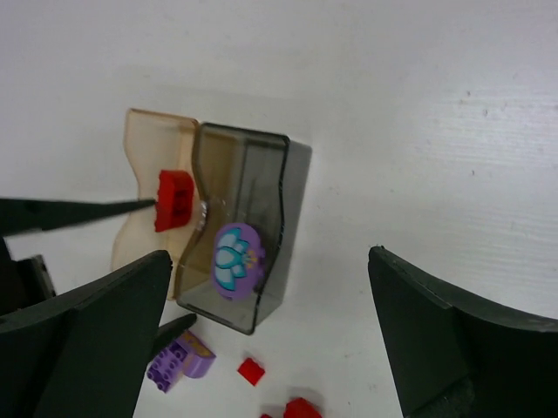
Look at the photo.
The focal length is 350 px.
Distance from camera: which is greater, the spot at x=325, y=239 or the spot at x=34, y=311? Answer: the spot at x=325, y=239
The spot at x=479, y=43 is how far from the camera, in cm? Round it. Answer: 25cm
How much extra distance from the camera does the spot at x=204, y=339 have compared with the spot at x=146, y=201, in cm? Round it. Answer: 12cm
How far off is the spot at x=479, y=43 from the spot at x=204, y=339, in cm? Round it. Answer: 37cm
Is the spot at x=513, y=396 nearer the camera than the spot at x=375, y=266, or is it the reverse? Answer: the spot at x=513, y=396
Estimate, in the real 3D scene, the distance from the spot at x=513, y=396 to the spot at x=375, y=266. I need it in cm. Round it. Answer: 8cm
